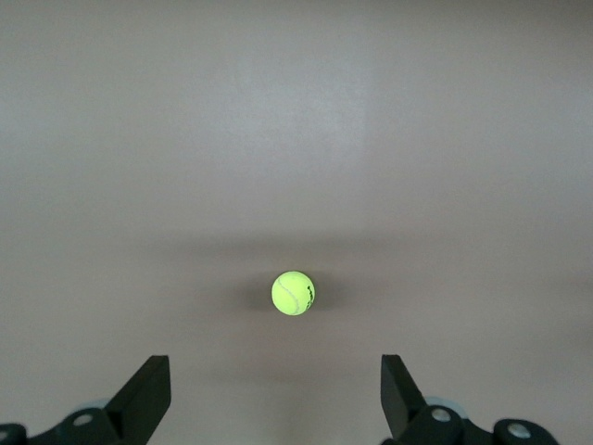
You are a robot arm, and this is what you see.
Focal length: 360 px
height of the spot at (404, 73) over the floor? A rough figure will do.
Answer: 0 centimetres
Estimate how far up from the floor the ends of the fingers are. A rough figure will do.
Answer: 40 centimetres
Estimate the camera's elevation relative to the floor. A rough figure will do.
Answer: 55 centimetres
